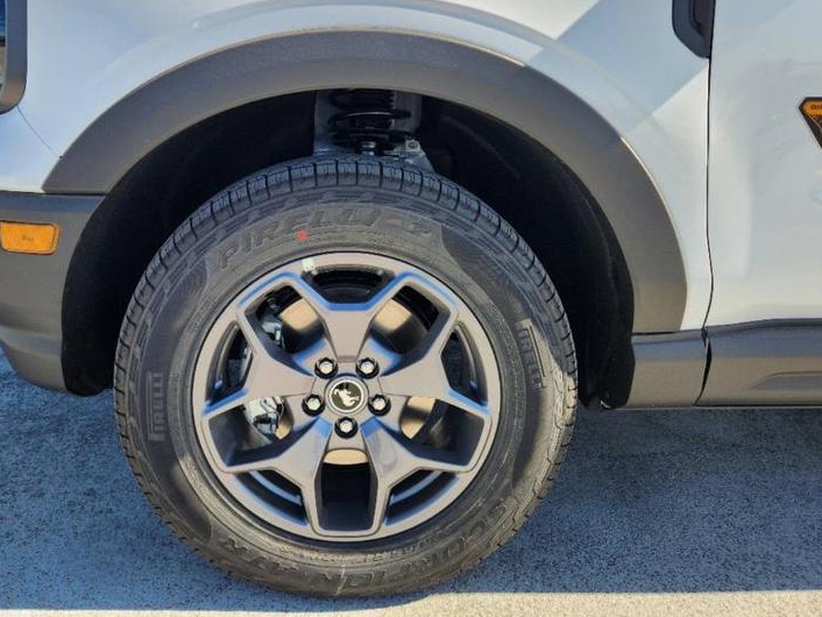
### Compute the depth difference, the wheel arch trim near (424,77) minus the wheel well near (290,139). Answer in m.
-0.33

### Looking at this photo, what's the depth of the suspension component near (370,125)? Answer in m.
1.59

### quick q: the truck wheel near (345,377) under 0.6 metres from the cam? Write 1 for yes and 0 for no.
0

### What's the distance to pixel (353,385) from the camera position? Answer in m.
1.45

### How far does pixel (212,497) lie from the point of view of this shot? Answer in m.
1.47

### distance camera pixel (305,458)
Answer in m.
1.45

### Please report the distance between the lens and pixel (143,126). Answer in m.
1.42

